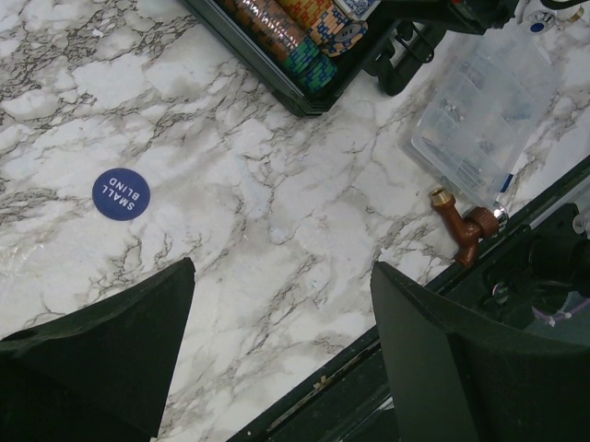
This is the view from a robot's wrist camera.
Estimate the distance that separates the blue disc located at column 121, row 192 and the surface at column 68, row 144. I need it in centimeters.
5.9

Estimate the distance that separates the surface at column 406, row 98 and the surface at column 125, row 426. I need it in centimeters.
43.0

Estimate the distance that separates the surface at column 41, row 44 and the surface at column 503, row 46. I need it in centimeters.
48.4

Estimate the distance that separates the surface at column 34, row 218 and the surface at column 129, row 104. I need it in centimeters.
12.8

